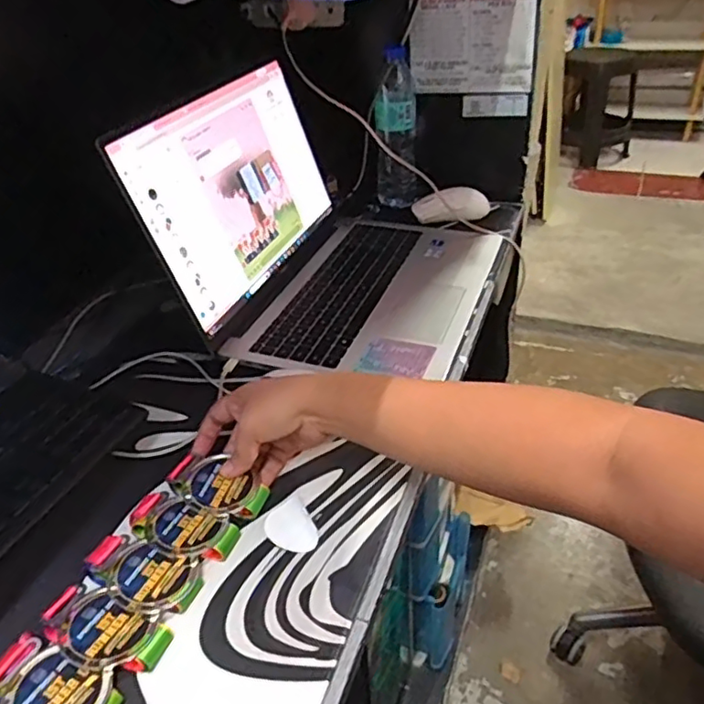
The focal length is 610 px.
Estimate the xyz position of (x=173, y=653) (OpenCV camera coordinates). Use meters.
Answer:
(-0.121, 0.205, 0.416)

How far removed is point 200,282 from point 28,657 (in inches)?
14.90

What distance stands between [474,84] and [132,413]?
0.637 metres

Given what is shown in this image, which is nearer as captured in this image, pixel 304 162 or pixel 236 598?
pixel 236 598

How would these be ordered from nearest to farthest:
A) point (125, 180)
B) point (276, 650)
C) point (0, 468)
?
point (276, 650), point (0, 468), point (125, 180)

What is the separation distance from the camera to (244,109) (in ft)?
2.442

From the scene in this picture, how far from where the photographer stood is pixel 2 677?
390mm

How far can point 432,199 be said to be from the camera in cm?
87.3

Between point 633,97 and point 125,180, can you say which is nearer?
point 125,180

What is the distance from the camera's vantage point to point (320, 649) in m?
0.410

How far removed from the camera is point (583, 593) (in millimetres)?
1113

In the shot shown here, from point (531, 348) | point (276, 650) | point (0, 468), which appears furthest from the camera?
point (531, 348)

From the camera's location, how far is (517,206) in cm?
91.0

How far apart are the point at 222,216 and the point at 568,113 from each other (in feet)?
7.207

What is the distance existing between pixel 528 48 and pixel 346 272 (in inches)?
15.20

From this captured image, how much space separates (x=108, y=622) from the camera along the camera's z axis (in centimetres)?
41.7

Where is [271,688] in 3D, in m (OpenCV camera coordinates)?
(-0.052, 0.216, 0.393)

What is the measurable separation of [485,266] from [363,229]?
0.197 metres

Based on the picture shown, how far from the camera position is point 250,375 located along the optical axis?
0.646 metres

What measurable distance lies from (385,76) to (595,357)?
103.9 centimetres

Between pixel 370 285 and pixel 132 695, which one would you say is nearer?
pixel 132 695

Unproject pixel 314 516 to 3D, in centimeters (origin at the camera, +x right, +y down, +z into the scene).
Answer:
(-3.0, 13.2, 49.1)

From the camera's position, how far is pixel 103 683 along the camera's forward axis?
1.272ft
